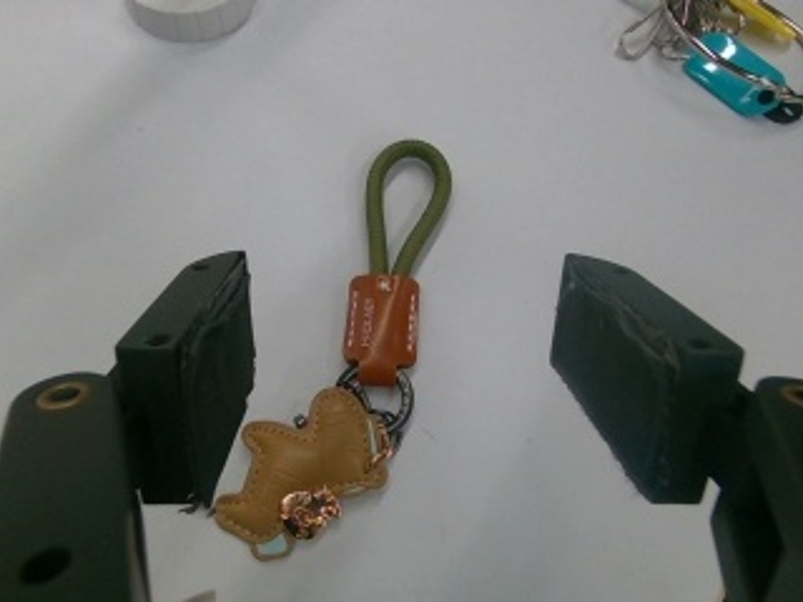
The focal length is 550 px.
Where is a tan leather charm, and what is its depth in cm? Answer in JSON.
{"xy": [317, 462], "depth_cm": 17.3}
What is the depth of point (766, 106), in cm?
25.0
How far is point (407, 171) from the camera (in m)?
0.230
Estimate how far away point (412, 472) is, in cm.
18.4
